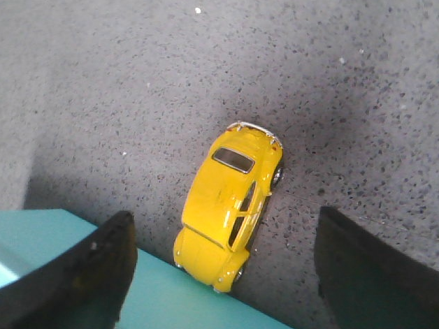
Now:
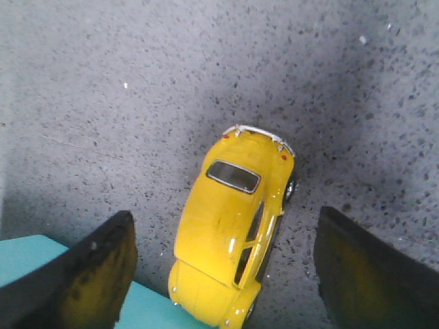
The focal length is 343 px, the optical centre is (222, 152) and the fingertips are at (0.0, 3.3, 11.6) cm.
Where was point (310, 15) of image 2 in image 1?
[303, 38]
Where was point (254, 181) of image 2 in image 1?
[249, 165]
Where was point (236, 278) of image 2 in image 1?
[230, 241]
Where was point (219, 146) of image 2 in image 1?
[223, 137]
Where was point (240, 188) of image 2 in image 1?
[238, 169]
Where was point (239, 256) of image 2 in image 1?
[233, 222]
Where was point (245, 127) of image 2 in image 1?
[245, 123]
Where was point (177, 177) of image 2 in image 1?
[185, 163]
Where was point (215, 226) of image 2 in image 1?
[216, 197]
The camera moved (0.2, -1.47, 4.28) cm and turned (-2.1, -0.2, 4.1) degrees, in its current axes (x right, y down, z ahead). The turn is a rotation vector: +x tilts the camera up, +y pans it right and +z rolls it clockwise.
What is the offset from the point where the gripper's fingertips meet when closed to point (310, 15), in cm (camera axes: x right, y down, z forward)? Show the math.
Match in image 1: (303, 38)
Lens distortion: small
With the camera's turn undone = (303, 38) rotated by (2.1, 0.2, -4.1) degrees = (296, 18)
Shift in x = 296 - 310 = -14 px
Pixels from centre = 296 - 222 = 74 px
Depth = (focal length * move right - pixels from centre * move ahead) / shift = (343 * 0.2 - 74 * 4.28) / (-14) = (68.6 - 316.72) / (-14) = -248.12 / (-14) = 17.7 cm
Right of the camera = (x - centre x) * depth / focal length = (310 - 222) * 17.7 / 343 = 4.5 cm
Down from the camera = (y - centre y) * depth / focal length = (15 - 152) * 17.7 / 343 = -7.1 cm
Offset = (right, down, depth) - fingertips = (4.5, -7.1, 17.7) - (0.0, 3.3, 11.6) = (4.5, -10.4, 6.1) cm
Between the fingers? no
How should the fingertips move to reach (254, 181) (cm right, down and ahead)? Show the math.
Match in image 1: (249, 165)
Lens distortion: small
With the camera's turn undone = (249, 165) rotated by (2.1, 0.2, -4.1) degrees = (251, 150)
Shift in y = 150 - 181 = -31 px
Pixels from centre = 150 - 152 = -2 px
Depth = (focal length * move down - pixels from centre * move ahead) / shift = (343 * (-1.47) - (-2) * 4.28) / (-31) = (-504.21 - (-8.56)) / (-31) = -495.65 / (-31) = 16.0 cm
Right of the camera = (x - centre x) * depth / focal length = (254 - 222) * 16.0 / 343 = 1.5 cm
Down from the camera = (y - centre y) * depth / focal length = (181 - 152) * 16.0 / 343 = 1.4 cm
Offset = (right, down, depth) - fingertips = (1.5, 1.4, 16.0) - (0.0, 3.3, 11.6) = (1.5, -1.9, 4.4) cm
Between the fingers? no
